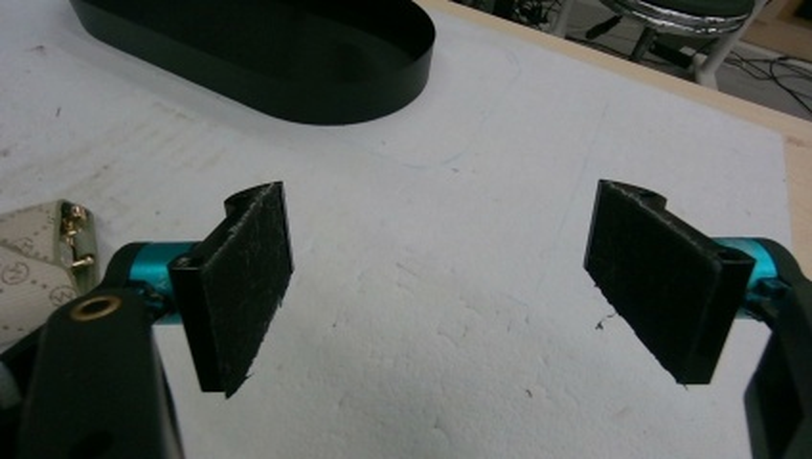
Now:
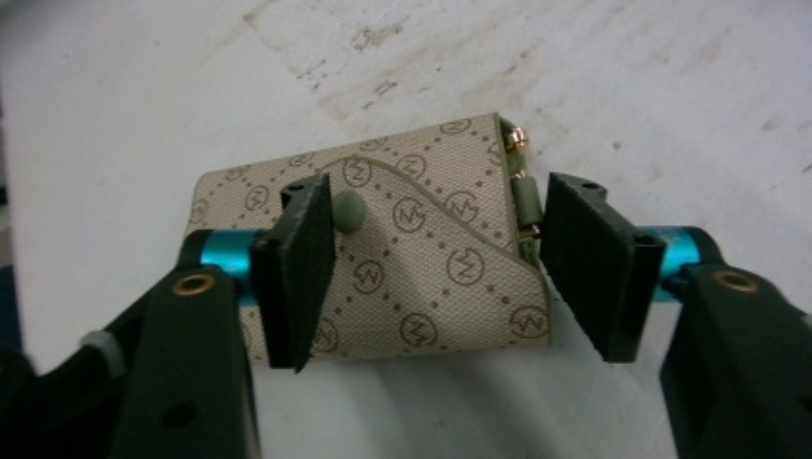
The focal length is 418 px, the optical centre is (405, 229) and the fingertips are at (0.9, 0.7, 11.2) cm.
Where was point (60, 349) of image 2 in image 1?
out of view
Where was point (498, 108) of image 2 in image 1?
[83, 200]
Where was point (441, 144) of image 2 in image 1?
[14, 218]
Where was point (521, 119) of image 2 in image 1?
[98, 205]
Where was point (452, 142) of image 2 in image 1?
[23, 216]
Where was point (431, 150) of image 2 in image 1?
[6, 221]
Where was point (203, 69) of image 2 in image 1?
out of view
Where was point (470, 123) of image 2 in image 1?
[40, 206]
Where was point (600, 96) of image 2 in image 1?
[151, 187]
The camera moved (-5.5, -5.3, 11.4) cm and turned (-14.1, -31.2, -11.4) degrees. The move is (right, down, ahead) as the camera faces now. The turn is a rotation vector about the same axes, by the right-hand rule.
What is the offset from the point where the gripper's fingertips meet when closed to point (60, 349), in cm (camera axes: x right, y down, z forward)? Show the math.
In image 1: out of view, so can't triangulate
Estimated depth ≈ 14.2 cm
Right of the camera ≈ -11.9 cm
Down from the camera ≈ 4.1 cm
Offset = (right, down, depth) - fingertips = (-11.9, 4.1, 14.2) - (0.9, 0.7, 11.2) = (-12.8, 3.4, 3.0) cm
Between the fingers? no
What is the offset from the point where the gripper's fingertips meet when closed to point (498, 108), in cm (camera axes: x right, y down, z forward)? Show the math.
In image 1: (83, 200)
Lens distortion: small
With the camera's turn undone = (83, 200) rotated by (14.1, 31.2, 11.4) degrees = (368, 74)
Disparity in x = 368 - 498 = -130 px
Pixels from centre = 368 - 405 = -37 px
Depth = (focal length · move right - pixels from centre · move ahead) / disparity = (418 · (-5.5) - (-37) · 11.4) / (-130) = (-2299 - (-421.8)) / (-130) = -1877.2 / (-130) = 14.4 cm
Right of the camera = (x - centre x) · depth / focal length = (498 - 405) · 14.4 / 418 = 3.2 cm
Down from the camera = (y - centre y) · depth / focal length = (108 - 229) · 14.4 / 418 = -4.2 cm
Offset = (right, down, depth) - fingertips = (3.2, -4.2, 14.4) - (0.9, 0.7, 11.2) = (2.3, -4.9, 3.2) cm
Between the fingers? no
